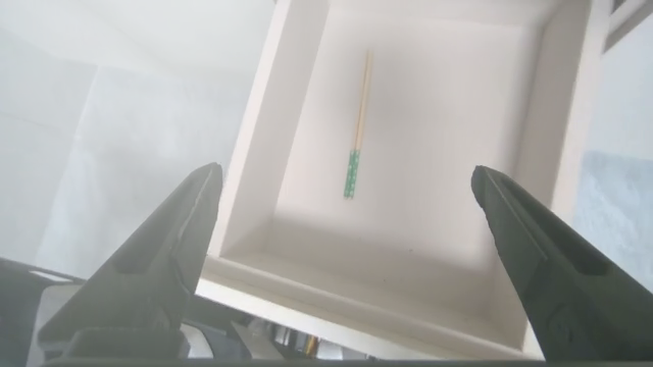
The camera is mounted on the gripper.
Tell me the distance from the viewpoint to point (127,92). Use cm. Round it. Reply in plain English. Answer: The depth of point (127,92) is 95 cm.
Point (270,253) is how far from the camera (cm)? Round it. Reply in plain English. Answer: From where the picture was taken, point (270,253) is about 48 cm away.
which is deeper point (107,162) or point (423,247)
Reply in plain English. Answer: Of point (107,162) and point (423,247), the one sitting further away is point (107,162).
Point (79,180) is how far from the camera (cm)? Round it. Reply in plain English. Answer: The distance from the camera to point (79,180) is 102 cm.
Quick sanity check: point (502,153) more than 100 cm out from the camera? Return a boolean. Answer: false
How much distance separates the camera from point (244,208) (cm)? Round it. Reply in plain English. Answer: The depth of point (244,208) is 40 cm.
